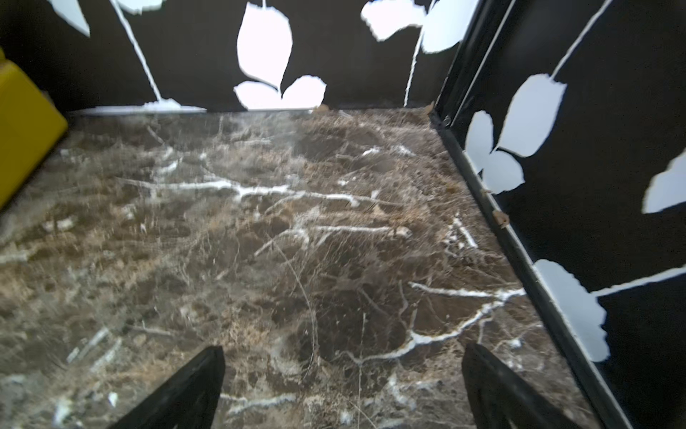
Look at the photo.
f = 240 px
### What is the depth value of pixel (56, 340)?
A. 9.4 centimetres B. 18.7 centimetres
B

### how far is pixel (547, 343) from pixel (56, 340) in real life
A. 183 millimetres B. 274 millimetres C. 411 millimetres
C

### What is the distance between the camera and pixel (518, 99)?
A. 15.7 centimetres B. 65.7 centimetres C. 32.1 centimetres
C

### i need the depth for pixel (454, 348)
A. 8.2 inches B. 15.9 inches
A

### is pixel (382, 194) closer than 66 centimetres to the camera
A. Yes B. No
A

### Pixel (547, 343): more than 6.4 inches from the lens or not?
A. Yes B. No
A

